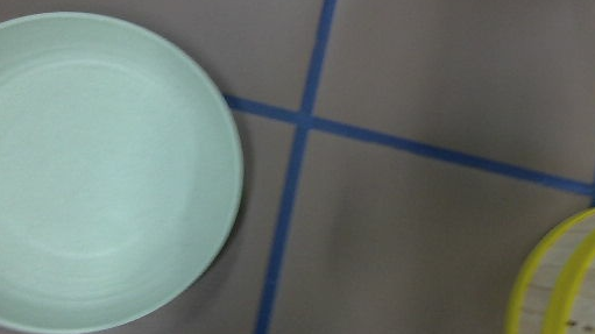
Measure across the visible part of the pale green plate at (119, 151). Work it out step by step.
Physical span ≈ 19.1 cm
Edge pixels: (119, 21), (119, 324)
Span in pixels = 324 - 21 = 303 px
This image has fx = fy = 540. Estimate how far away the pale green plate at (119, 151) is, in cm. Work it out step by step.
Depth = focal length · physical span / span in pixels = 540 · 19.1 / 303 = 34.0 cm
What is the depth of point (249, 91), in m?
0.384
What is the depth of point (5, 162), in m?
0.343
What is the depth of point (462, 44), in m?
0.425
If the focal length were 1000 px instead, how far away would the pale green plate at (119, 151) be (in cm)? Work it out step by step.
Depth = focal length · physical span / span in pixels = 1000 · 19.1 / 303 = 63.0 cm
